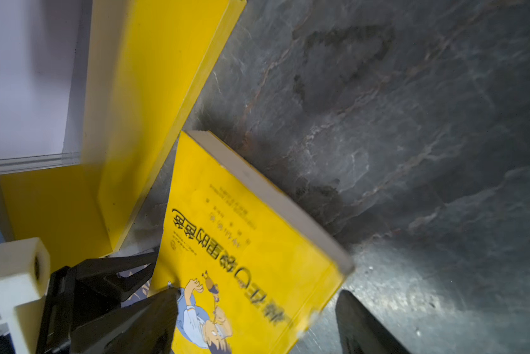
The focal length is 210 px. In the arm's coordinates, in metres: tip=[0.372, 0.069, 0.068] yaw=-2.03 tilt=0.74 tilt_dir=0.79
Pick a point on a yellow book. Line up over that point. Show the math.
Yellow book: pixel (257, 266)
Where the gripper would land: (291, 266)
Offset right in the picture ≈ -0.023 m
Offset up in the picture ≈ -0.010 m
Picture right, in the arm's axes = (cos(yaw), sin(yaw)) = (cos(-2.03), sin(-2.03)) = (-0.443, -0.896)
Picture up, in the arm's axes = (-sin(yaw), cos(yaw)) = (0.896, -0.443)
Move = offset right × picture right + offset up × picture up = -0.023 × (-0.443, -0.896) + (-0.010) × (0.896, -0.443) = (0.001, 0.025) m
New position = tip + move = (0.372, 0.069) + (0.001, 0.025) = (0.373, 0.094) m
Distance to move = √(0.001² + 0.025²) = 0.025 m
Lined up before moving (within 0.02 m)? 0.025 ≥ 0.02, so no
